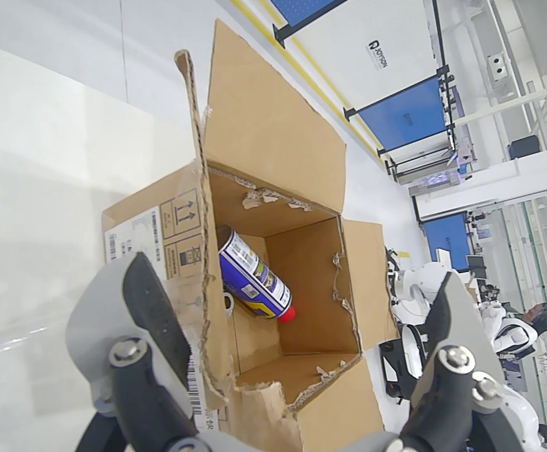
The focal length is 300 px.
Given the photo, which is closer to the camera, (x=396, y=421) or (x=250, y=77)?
(x=250, y=77)

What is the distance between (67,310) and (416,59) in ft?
11.092

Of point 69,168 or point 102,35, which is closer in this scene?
point 69,168

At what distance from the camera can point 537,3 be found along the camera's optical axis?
178.92 inches

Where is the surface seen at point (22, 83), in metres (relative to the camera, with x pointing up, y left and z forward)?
(0.142, 0.250, 0.318)

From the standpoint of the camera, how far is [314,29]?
8.202 feet

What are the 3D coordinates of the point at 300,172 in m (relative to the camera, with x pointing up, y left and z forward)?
(0.065, -0.035, 0.380)

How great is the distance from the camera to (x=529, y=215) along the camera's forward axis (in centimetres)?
523.5

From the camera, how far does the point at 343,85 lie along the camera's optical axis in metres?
3.167

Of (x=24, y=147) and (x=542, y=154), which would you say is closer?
(x=24, y=147)

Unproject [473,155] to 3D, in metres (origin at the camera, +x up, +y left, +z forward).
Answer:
(1.235, -3.439, 4.980)

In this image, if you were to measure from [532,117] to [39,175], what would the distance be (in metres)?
6.448

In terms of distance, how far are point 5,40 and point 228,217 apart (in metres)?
0.958

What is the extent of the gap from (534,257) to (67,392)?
23.436 ft

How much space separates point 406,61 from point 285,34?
4.057ft

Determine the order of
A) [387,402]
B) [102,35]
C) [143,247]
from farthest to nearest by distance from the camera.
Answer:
1. [387,402]
2. [102,35]
3. [143,247]

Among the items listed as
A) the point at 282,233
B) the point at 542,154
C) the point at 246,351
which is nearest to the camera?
the point at 246,351

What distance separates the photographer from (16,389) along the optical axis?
0.781 ft

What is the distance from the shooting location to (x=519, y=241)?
210.03 inches

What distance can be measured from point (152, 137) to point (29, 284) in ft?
0.798

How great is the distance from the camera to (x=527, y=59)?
461.1 cm

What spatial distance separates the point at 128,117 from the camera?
16.21 inches

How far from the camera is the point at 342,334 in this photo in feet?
1.501
